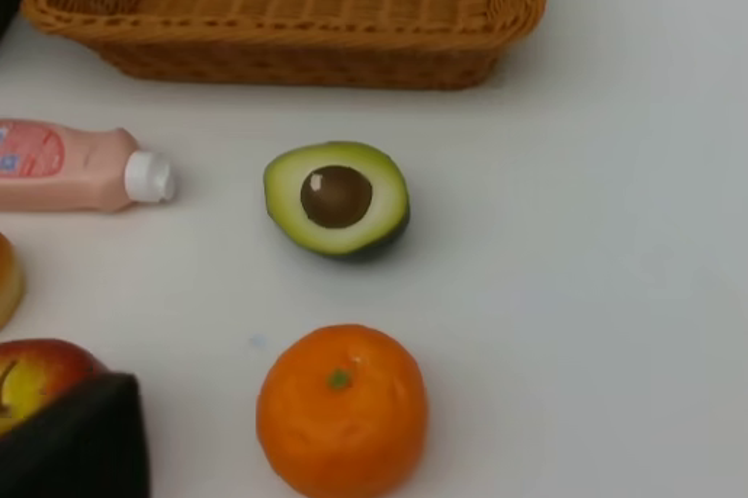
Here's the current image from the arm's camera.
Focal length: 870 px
From this camera angle, which side of the pink bottle at 55,167 should you avoid searching to find the tangerine at 343,410: left or right?
(1) left
(2) right
(1) left
Is this statement true or false: the apple at 39,368 is not to the left of the tangerine at 343,410?
(1) true
(2) false
(2) false
Starting from the middle of the photo, should the arm slide right or left to avoid the apple at 39,368?
(1) right
(2) left
(1) right
Using the usual image convention with the origin at the top-left corner, which has a smaller row index: the tangerine at 343,410 or the pink bottle at 55,167?
(1) the tangerine
(2) the pink bottle
(2) the pink bottle
